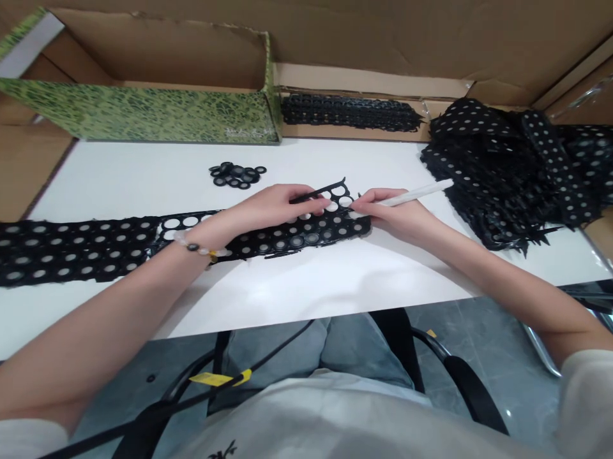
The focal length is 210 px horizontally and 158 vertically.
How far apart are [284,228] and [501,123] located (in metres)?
0.437

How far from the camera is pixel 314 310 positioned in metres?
0.262

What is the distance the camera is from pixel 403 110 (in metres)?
0.424

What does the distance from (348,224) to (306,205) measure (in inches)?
2.76

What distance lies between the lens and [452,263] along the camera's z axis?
24.9cm

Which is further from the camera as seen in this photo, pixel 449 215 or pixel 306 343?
pixel 306 343

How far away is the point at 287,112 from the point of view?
0.429m

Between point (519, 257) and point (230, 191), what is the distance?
0.490 meters

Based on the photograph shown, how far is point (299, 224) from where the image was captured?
308 mm

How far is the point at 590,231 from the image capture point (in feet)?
0.912

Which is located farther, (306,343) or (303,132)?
(303,132)

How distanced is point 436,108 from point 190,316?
71.0 cm

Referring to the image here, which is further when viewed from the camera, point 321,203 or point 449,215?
point 449,215

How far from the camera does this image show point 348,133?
1.326 ft

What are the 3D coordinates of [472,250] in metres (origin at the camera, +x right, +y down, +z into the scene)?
(0.198, 0.034, 0.213)

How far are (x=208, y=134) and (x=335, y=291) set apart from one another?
0.387m

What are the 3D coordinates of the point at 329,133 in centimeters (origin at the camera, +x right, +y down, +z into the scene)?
(4.8, -25.5, 40.5)

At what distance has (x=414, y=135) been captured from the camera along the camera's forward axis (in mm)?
399

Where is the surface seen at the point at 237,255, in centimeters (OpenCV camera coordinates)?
(-8.9, 4.5, 30.1)

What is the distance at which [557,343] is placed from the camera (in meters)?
0.190

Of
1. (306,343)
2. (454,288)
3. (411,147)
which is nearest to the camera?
(454,288)

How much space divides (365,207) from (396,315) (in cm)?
46.5

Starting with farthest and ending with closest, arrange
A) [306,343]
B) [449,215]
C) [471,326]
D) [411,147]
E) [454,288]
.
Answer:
[471,326] > [411,147] > [306,343] > [449,215] > [454,288]
